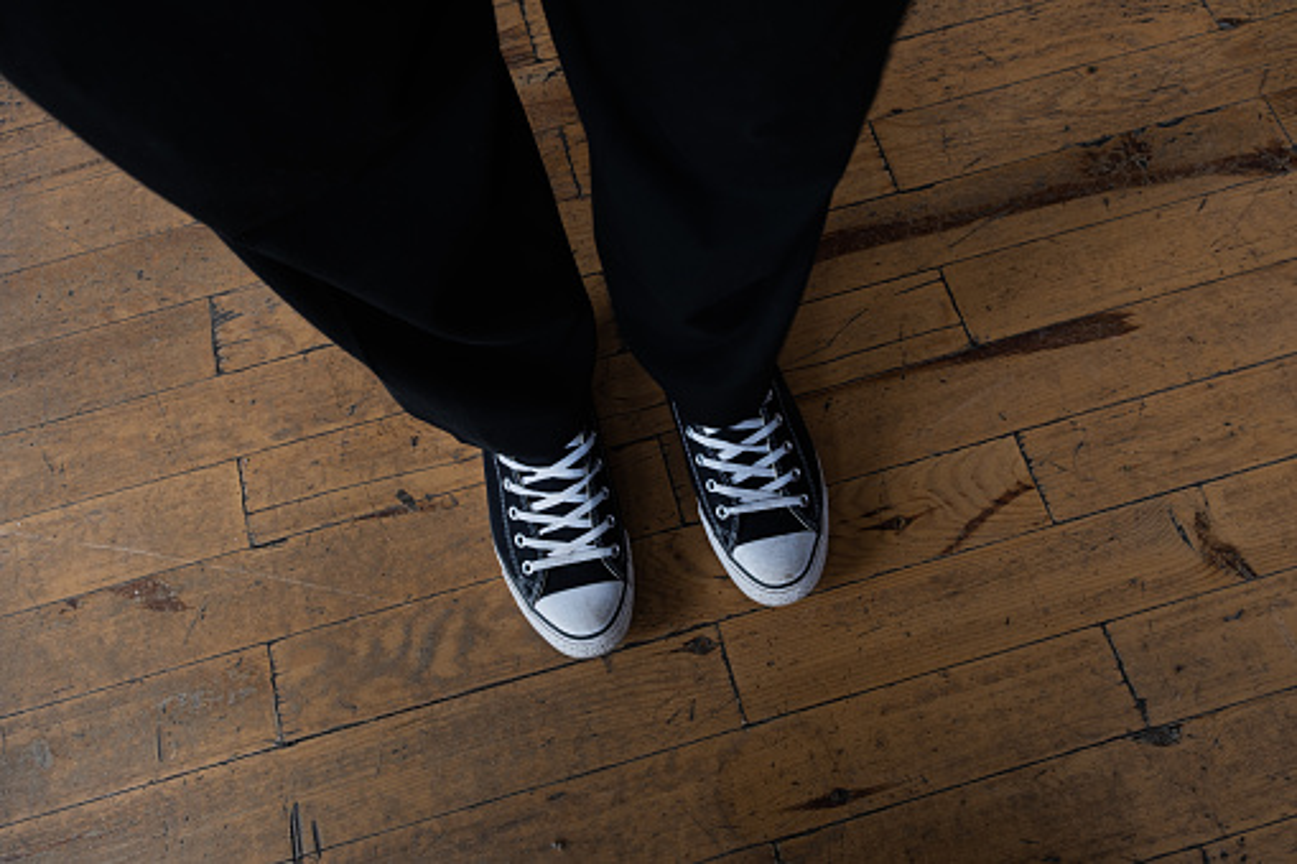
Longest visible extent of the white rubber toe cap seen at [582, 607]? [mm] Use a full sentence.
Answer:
The true length of the white rubber toe cap seen at [582, 607], not its pixel size, is 65 millimeters.
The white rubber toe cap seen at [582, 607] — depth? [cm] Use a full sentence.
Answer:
From the viewpoint of this photo, the white rubber toe cap seen at [582, 607] is 93.4 centimeters away.
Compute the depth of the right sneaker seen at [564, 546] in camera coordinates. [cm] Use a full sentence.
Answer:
Along the camera's viewing axis, the right sneaker seen at [564, 546] is 94.7 centimeters out.
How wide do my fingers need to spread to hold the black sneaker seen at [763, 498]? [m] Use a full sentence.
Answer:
For the black sneaker seen at [763, 498], the width is 0.101 meters.
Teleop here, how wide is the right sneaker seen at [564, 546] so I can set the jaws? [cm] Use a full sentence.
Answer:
To fit around the right sneaker seen at [564, 546], the fingers should spread 10.3 centimeters.
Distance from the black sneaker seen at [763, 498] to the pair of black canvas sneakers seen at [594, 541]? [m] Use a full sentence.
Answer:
The black sneaker seen at [763, 498] lies at a distance from the pair of black canvas sneakers seen at [594, 541] of about 0.139 meters.
